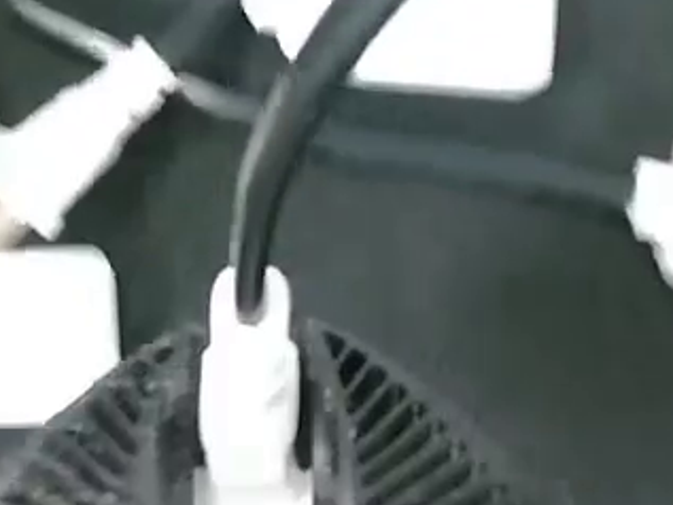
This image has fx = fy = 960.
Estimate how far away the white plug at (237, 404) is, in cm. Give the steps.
Actual size ~ 1.2 cm
Opposite edges: (200, 404), (300, 404)
Size in the image = 300 - 200 = 100 px
Distance from the camera = focal length * actual size / size in the image = 960 * 1.2 / 100 = 11.5 cm
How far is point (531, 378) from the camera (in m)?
0.202
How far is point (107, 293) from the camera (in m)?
0.196
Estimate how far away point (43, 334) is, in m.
0.193
